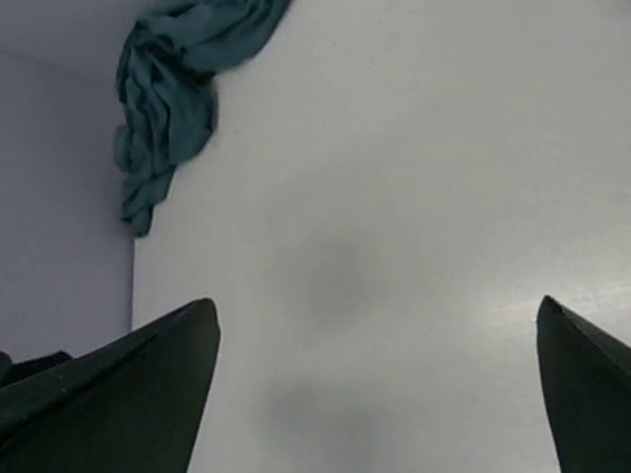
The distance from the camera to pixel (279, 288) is six hundred seventy millimetres.
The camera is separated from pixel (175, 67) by eight hundred thirty-four millimetres.
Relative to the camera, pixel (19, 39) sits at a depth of nine hundred twenty-one millimetres.
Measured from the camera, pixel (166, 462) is one hundred twenty-two millimetres away.
